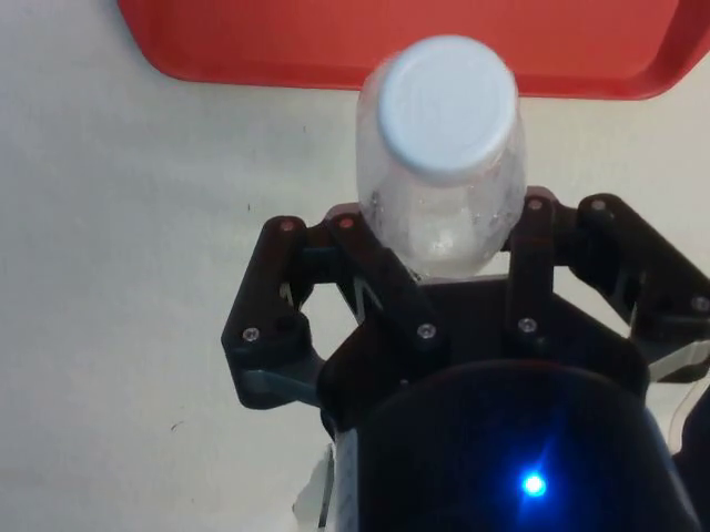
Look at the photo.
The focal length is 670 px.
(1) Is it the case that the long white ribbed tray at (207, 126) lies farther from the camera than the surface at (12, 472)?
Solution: not visible
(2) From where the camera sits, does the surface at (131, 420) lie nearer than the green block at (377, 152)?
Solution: not in this picture
(3) Give the pixel coordinates of the tray.
Solution: (279, 45)
